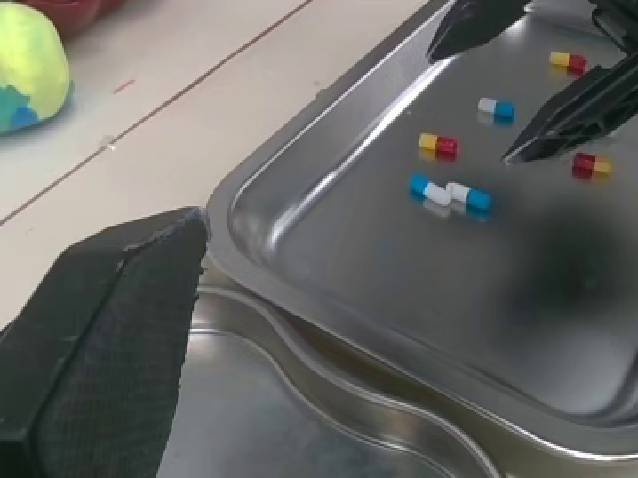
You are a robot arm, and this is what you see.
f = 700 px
Question: Which has the larger distance to the camera, point (36,157) or point (397,418)?
A) point (36,157)
B) point (397,418)
Answer: A)

Question: Quick sanity check: point (626,230) more than 200 millimeters out from the camera?
A) No
B) Yes
Answer: B)

Question: Looking at this photo, would you say point (562,219) is nearer to the camera than point (288,457)?
A) Yes
B) No
Answer: B)

Question: What's the range from the camera to point (297,224)?
A) 319 millimeters
B) 82 millimeters
C) 42 millimeters
D) 162 millimeters
Answer: A)

